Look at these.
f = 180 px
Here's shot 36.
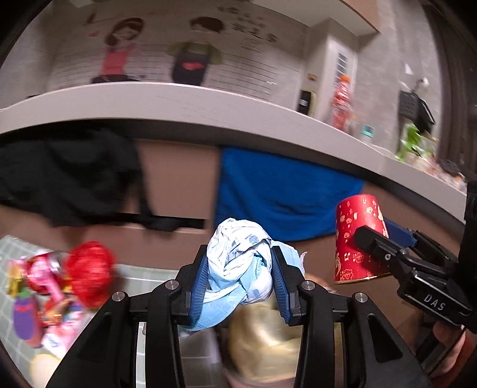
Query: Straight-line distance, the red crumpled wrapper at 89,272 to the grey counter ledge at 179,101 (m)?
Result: about 0.261 m
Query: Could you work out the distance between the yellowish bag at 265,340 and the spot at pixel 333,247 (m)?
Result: about 0.331 m
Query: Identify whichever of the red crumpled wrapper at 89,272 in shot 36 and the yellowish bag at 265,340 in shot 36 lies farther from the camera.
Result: the yellowish bag
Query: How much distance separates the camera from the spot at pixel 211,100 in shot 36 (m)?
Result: about 0.216 m
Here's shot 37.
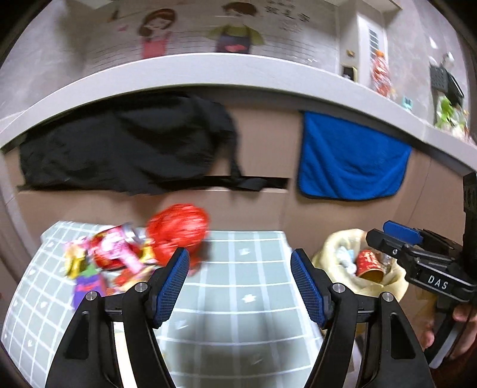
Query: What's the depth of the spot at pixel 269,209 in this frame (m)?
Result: about 0.370 m
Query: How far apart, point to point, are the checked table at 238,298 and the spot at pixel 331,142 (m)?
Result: about 0.312 m
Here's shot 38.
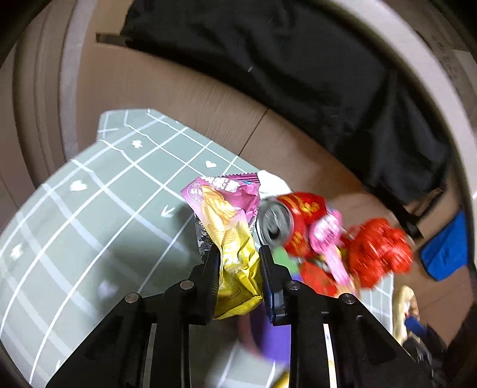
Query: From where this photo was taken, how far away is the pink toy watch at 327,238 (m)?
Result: about 0.185 m
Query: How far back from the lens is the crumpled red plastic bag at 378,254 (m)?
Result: about 0.178 m
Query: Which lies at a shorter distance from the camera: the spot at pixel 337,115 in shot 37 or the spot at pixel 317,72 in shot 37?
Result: the spot at pixel 317,72 in shot 37
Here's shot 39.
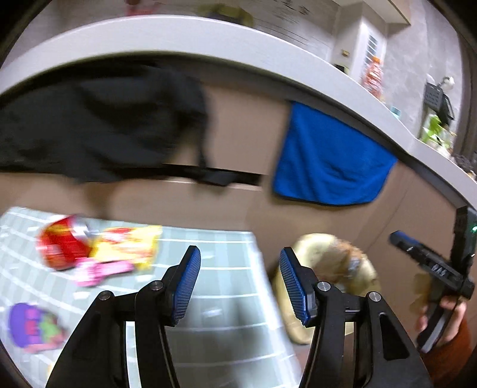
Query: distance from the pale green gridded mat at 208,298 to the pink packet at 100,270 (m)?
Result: about 0.160 m
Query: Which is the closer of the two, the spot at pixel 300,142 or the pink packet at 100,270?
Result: the pink packet at 100,270
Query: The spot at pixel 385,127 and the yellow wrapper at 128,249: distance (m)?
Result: about 0.514 m
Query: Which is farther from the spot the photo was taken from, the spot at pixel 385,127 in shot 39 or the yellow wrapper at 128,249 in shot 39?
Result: the spot at pixel 385,127 in shot 39
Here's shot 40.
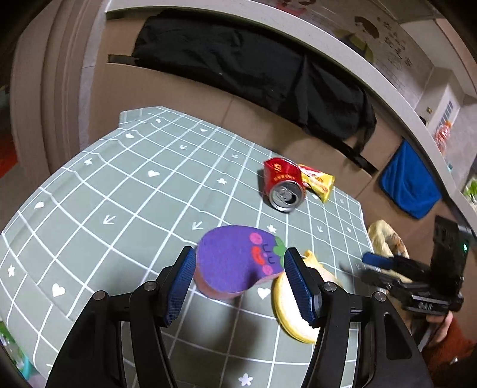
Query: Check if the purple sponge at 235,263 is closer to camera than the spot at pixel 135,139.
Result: yes
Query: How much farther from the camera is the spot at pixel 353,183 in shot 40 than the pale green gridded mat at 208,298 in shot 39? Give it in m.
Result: 0.223 m
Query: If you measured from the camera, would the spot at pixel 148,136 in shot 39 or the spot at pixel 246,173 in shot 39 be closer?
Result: the spot at pixel 148,136 in shot 39
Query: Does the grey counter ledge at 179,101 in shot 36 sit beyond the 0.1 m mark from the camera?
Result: yes
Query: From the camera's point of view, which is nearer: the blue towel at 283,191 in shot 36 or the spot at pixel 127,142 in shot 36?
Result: the spot at pixel 127,142 in shot 36
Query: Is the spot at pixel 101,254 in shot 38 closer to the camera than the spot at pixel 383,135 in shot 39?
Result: yes
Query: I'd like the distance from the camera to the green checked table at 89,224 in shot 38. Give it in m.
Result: about 0.124 m
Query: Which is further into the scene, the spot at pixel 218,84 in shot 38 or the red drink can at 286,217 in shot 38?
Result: the spot at pixel 218,84 in shot 38
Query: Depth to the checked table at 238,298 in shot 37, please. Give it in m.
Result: about 0.248 m
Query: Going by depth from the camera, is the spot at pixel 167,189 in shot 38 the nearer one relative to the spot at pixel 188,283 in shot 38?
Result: no
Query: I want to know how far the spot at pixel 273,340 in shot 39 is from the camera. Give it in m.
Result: about 0.192 m
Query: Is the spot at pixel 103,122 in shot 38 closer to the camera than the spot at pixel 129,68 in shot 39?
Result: no
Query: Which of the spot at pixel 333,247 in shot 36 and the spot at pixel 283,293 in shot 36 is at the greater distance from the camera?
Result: the spot at pixel 333,247 in shot 36
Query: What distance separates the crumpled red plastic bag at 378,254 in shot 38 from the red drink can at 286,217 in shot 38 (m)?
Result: about 0.143 m
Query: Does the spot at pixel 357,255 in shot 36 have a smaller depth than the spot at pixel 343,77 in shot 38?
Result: yes
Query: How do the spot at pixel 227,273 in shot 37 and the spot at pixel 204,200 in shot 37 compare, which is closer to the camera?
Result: the spot at pixel 227,273 in shot 37
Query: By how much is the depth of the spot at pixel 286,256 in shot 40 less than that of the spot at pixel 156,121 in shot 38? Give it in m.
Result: 0.137 m
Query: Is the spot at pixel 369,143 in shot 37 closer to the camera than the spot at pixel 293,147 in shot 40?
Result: yes
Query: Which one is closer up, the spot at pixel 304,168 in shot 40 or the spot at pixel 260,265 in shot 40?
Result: the spot at pixel 260,265 in shot 40
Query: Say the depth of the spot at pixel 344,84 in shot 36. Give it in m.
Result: about 0.506 m
